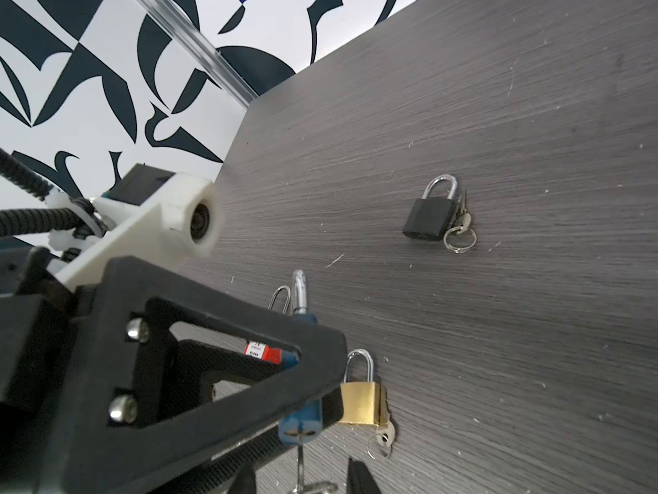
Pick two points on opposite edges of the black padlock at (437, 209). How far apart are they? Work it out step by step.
Real size ≈ 3.3 cm
Opposite edges: (417, 199), (453, 218)
Apparent size = √((453 - 417)² + (218 - 199)²) = 41 px
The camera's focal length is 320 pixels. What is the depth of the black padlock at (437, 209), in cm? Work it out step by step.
Depth = focal length · real size / apparent size = 320 · 3.3 / 41 = 25.8 cm
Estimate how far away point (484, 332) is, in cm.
19.8
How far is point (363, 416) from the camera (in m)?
0.22
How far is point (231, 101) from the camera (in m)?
0.74
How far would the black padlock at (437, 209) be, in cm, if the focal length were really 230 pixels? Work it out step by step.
Depth = focal length · real size / apparent size = 230 · 3.3 / 41 = 18.5 cm
